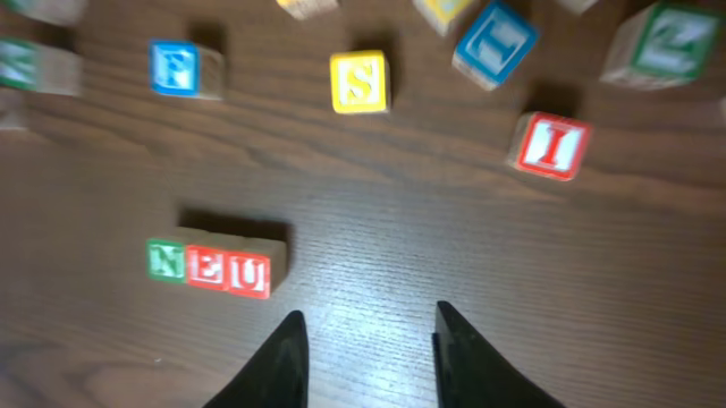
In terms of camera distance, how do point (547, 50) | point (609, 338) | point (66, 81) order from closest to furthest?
point (547, 50) < point (609, 338) < point (66, 81)

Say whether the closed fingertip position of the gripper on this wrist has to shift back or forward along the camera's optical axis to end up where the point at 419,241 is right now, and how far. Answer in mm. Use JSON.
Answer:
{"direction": "forward", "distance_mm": 151}

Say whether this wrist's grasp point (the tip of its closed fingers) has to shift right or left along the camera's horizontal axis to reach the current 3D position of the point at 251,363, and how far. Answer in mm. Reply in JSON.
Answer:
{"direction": "left", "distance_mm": 20}

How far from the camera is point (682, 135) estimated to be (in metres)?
0.204

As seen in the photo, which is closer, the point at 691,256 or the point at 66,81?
the point at 691,256

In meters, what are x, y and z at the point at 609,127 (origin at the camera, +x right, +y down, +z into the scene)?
(0.144, -0.043, 0.211)

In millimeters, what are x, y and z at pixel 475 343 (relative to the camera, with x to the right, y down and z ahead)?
(22, 27, 70)

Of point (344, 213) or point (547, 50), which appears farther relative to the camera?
point (344, 213)

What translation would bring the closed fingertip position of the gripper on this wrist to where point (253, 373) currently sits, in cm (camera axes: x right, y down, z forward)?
(-1.9, -0.4, -3.0)

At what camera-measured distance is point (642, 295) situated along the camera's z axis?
225 mm

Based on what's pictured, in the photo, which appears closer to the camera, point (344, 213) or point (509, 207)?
point (509, 207)

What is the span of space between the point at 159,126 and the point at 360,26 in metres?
0.160

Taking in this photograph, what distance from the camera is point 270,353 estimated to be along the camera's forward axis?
71mm

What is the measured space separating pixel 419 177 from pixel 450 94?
0.054m

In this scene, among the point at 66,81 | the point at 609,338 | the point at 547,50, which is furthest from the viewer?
the point at 66,81

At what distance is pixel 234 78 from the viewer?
248 millimetres

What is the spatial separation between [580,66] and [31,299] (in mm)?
463

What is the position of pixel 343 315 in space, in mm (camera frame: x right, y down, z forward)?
(-12, 83, 268)

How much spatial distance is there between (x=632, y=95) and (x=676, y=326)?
145 millimetres

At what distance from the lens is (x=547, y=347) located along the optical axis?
0.798ft

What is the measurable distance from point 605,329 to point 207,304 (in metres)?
0.283

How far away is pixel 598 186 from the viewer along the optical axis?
218 millimetres

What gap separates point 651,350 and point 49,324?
472 mm

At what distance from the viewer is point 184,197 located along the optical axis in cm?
27.4

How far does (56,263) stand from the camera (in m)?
0.310

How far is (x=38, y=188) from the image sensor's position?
29.8cm

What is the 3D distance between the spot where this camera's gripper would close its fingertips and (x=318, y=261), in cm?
17.1
